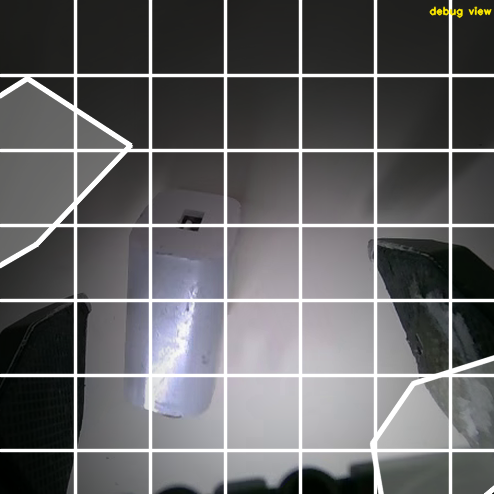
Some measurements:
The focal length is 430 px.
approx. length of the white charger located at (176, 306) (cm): 5.7
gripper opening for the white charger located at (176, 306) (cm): 2.3
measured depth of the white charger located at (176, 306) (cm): 9.5
